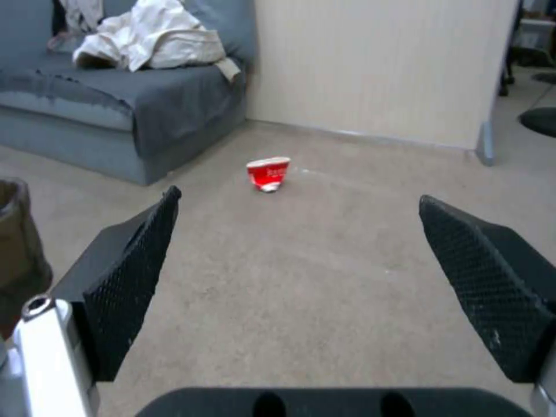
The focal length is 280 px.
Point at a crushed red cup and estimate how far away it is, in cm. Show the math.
Position in the image: (267, 172)
Edges: (248, 174), (285, 174)
Span in pixels = 285 - 248 = 37 px
Physical span: about 13.3 cm
Depth = focal length * physical span / span in pixels = 280 * 13.3 / 37 = 100.6 cm
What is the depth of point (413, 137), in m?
1.346
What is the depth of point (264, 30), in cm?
144.8
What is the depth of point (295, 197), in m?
0.987
